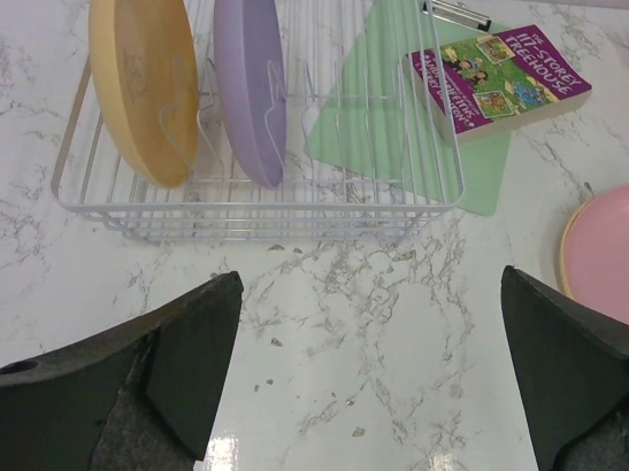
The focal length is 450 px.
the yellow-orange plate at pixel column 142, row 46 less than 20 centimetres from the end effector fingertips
no
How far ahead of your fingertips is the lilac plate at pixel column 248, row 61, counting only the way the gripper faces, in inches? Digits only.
7.8
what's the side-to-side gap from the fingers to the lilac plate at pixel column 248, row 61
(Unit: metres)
left 0.082
